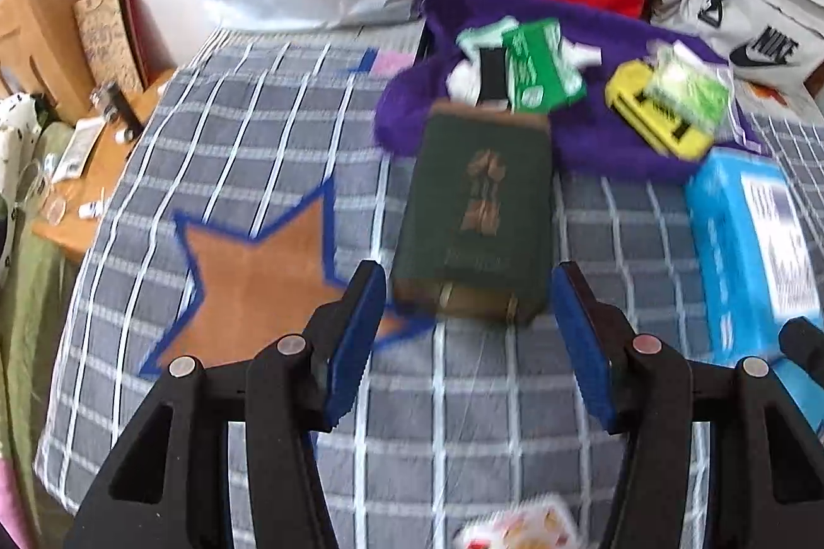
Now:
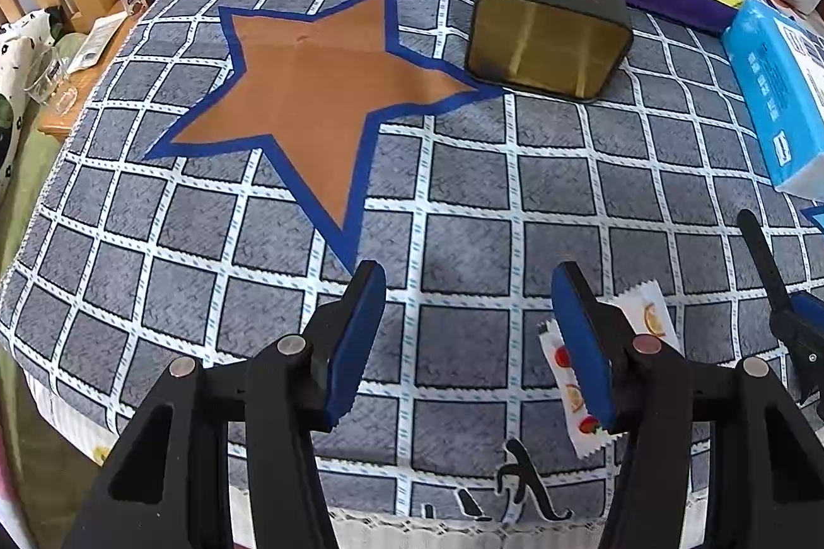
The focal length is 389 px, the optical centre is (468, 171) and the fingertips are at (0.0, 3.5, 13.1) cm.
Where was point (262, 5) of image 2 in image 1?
[210, 214]
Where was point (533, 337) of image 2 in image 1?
[452, 532]
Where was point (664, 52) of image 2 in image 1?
[614, 238]
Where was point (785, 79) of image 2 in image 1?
[739, 263]
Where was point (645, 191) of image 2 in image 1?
[563, 411]
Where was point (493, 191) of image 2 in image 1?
[421, 425]
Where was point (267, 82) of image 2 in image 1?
[224, 313]
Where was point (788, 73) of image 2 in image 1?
[743, 255]
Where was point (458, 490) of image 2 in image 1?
out of view
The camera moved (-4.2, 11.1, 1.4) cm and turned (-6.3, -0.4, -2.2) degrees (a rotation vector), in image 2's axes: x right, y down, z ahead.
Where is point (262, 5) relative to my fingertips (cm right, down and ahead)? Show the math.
Match in image 1: (210, 214)
Lens distortion: too large to triangulate
Estimated depth ≈ 22.1 cm
Right of the camera ≈ -14.1 cm
Down from the camera ≈ -11.3 cm
From the fingertips = (right, down, depth) − fingertips = (-14.1, -11.3, 22.1) − (0.0, 3.5, 13.1) = (-14.1, -14.8, 9.0) cm
Between the fingers? no
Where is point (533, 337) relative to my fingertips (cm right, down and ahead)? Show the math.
Match in image 1: (452, 532)
Lens distortion: too large to triangulate
Estimated depth ≈ 14.9 cm
Right of the camera ≈ 2.7 cm
Down from the camera ≈ 6.9 cm
From the fingertips = (right, down, depth) − fingertips = (2.7, 6.9, 14.9) − (0.0, 3.5, 13.1) = (2.7, 3.4, 1.8) cm
Between the fingers? no
